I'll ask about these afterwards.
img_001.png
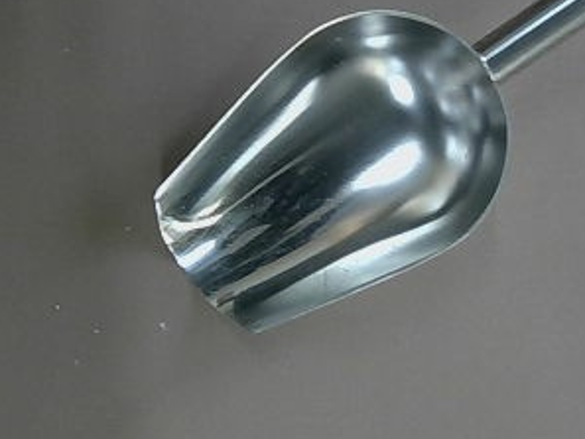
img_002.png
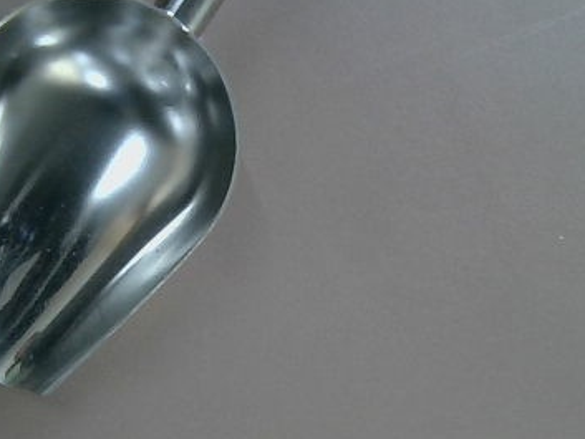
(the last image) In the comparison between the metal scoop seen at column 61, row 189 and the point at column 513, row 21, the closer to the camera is the metal scoop seen at column 61, row 189.
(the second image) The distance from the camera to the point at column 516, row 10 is 0.334 meters.
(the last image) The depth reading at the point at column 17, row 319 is 0.268 meters.
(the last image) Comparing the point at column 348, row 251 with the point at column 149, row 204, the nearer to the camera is the point at column 149, row 204.
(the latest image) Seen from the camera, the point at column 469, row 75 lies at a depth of 0.329 meters.
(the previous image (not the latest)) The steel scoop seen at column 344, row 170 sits 0.353 meters from the camera.
